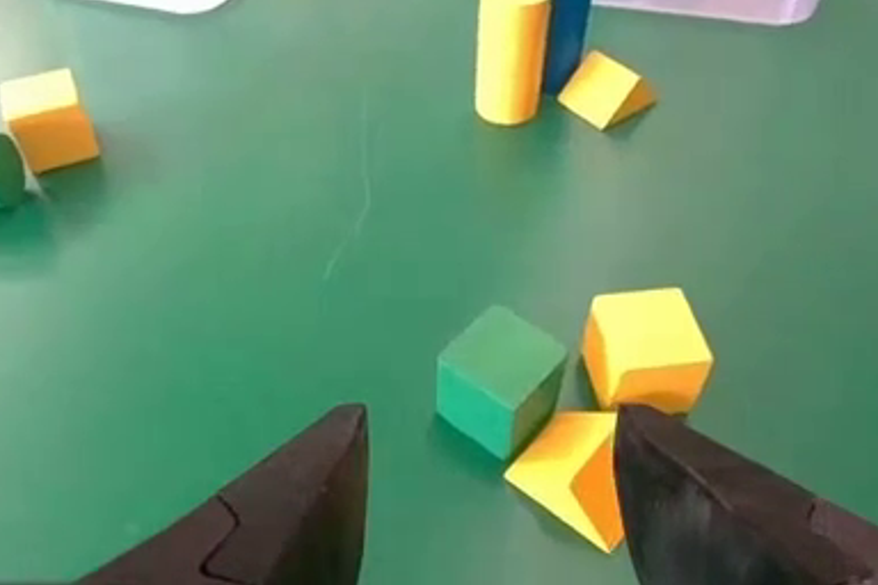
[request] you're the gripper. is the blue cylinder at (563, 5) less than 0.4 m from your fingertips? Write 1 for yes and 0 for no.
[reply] 1
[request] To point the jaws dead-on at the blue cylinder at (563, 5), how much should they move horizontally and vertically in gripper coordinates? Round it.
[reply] right: 5 cm; up: 7 cm
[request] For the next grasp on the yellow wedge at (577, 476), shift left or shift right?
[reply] right
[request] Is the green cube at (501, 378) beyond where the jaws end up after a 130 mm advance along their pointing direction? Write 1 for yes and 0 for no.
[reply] 0
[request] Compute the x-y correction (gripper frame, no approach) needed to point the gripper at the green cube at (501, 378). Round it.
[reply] right: 1 cm; down: 4 cm
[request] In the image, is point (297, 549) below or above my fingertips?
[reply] below
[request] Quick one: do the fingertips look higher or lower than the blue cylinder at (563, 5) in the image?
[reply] lower
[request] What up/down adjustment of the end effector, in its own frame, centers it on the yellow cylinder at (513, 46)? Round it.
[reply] up: 5 cm
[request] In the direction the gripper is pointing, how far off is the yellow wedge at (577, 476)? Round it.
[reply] ~9 cm
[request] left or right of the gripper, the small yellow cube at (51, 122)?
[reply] left
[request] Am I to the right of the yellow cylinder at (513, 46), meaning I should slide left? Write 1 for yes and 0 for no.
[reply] 0
